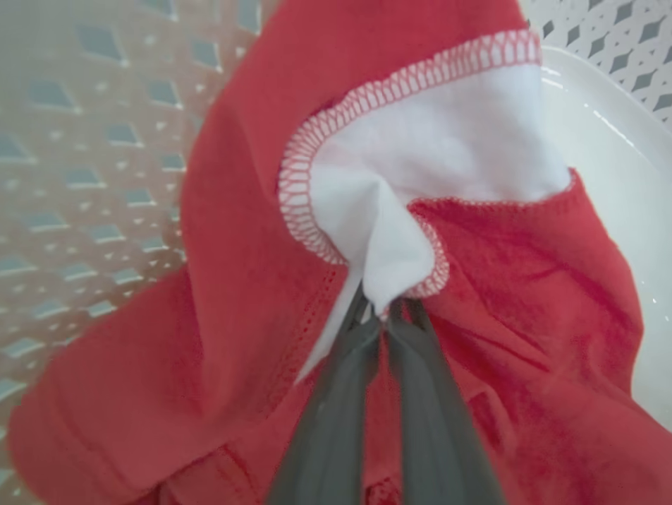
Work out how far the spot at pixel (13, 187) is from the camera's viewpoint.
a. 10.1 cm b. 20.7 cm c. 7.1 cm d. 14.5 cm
c. 7.1 cm
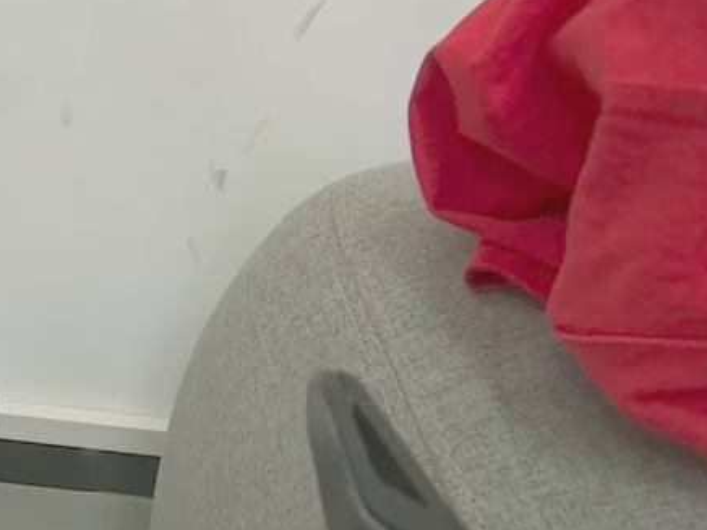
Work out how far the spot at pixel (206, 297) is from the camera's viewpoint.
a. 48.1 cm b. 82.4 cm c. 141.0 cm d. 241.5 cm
a. 48.1 cm
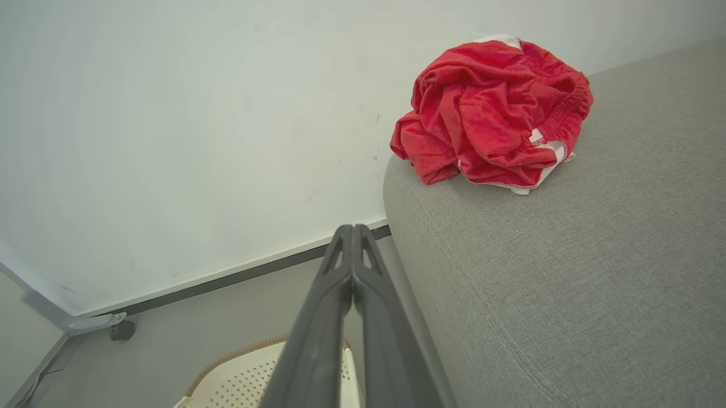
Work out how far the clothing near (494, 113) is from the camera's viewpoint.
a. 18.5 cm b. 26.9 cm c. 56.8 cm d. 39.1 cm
b. 26.9 cm
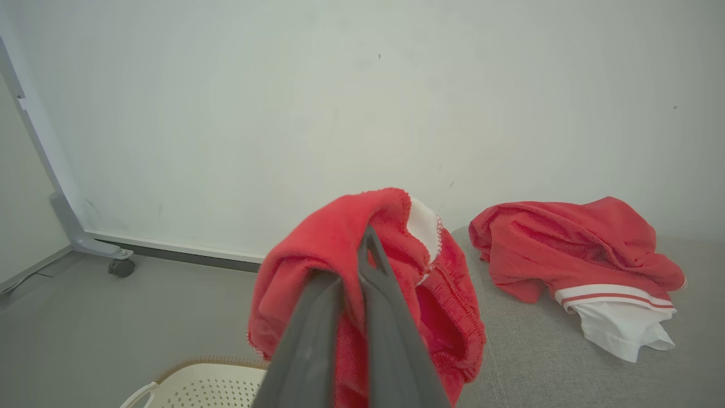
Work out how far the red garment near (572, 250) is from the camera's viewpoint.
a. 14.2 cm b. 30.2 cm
b. 30.2 cm
